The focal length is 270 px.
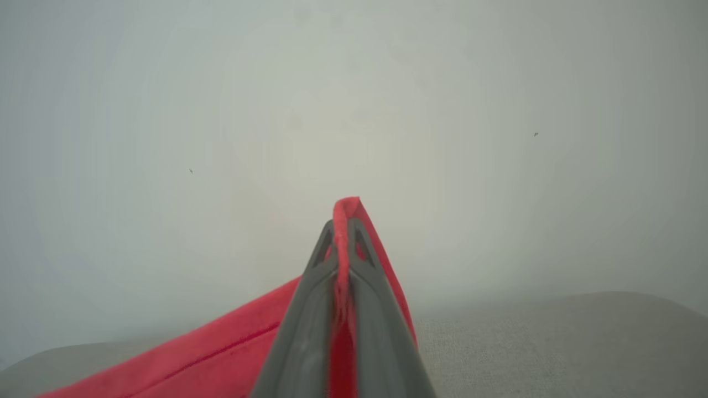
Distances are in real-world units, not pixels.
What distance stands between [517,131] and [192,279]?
0.66m

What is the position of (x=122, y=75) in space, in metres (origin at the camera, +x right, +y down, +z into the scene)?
(-0.409, -0.252, 0.447)

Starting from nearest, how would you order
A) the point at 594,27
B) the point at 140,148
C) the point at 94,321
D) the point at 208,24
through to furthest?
the point at 594,27 → the point at 208,24 → the point at 140,148 → the point at 94,321

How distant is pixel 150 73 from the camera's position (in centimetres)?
44.1

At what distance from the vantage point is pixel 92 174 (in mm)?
512

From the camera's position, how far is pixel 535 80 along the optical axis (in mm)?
379

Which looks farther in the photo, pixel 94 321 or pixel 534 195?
pixel 94 321

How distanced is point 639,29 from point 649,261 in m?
0.36

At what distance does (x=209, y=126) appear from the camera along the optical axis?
45.7cm

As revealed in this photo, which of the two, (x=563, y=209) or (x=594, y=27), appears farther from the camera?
(x=563, y=209)

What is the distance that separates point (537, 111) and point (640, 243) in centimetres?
28.8

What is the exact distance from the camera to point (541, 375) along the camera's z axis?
0.26 metres

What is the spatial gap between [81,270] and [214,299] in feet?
1.10

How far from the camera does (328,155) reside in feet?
1.47

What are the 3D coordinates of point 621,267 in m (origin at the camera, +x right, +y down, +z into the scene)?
(0.453, 0.082, 0.445)

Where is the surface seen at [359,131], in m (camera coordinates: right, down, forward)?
(0.004, -0.143, 0.431)

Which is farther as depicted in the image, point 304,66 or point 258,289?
point 258,289

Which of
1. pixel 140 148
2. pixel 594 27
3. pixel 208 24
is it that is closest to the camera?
pixel 594 27

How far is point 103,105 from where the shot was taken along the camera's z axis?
468 millimetres

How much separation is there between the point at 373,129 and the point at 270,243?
279 millimetres

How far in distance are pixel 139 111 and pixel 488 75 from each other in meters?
0.58

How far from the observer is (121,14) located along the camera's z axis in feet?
1.36

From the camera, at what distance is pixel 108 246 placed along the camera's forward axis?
1.825 feet
